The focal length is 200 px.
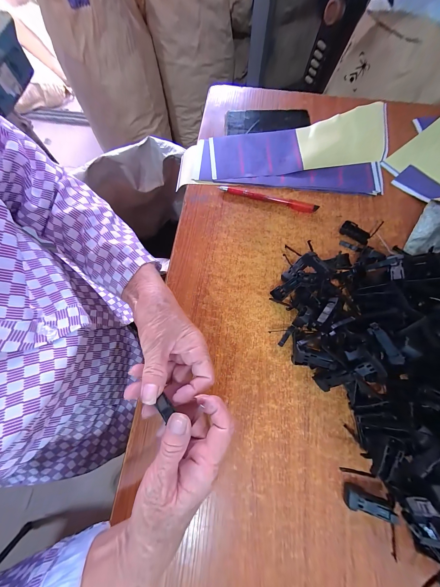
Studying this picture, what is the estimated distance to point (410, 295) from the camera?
10.38 inches

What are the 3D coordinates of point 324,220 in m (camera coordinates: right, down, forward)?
(0.181, -0.125, 0.353)

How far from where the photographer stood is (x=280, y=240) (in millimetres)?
343

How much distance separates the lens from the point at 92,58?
61.9cm

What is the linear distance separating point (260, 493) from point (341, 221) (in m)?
0.410

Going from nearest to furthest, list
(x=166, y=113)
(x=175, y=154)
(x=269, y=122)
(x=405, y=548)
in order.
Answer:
(x=405, y=548), (x=269, y=122), (x=175, y=154), (x=166, y=113)

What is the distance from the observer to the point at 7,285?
17.6cm

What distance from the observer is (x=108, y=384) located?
0.303 meters

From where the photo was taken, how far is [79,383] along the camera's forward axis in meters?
0.266

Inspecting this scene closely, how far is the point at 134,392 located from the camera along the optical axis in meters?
0.202

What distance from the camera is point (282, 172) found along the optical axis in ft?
1.221

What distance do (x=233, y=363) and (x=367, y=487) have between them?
0.692ft

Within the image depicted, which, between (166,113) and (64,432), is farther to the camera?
(166,113)

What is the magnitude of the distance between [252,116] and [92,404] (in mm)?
578

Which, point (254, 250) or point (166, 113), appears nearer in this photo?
point (254, 250)

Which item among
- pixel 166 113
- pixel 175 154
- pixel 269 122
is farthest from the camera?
pixel 166 113

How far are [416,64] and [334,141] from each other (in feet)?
0.909

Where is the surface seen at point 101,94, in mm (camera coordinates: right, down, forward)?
(-398, -666, 682)

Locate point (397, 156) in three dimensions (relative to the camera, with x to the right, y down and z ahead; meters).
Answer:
(0.336, -0.260, 0.386)

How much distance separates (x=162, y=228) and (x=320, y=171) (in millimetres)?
602

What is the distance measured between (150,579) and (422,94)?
2.726 ft

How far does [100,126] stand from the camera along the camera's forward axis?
0.795 metres

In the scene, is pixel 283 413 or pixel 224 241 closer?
pixel 283 413
